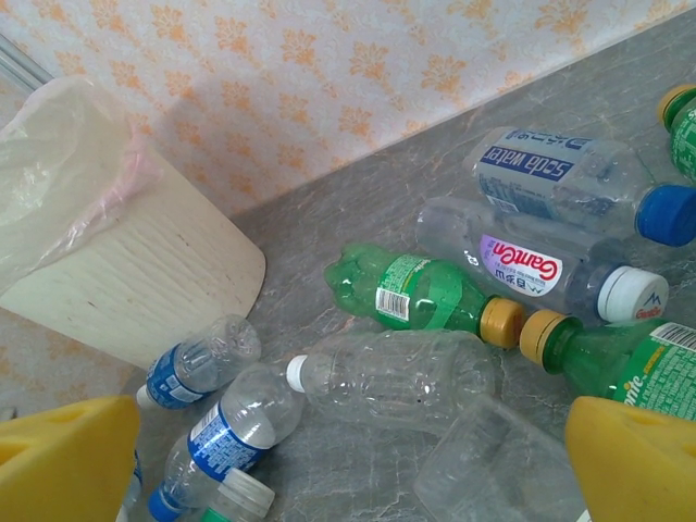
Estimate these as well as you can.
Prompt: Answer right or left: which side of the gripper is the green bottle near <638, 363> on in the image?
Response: right

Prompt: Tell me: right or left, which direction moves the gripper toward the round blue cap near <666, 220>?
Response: right

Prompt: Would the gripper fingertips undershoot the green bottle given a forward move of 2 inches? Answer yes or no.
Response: yes

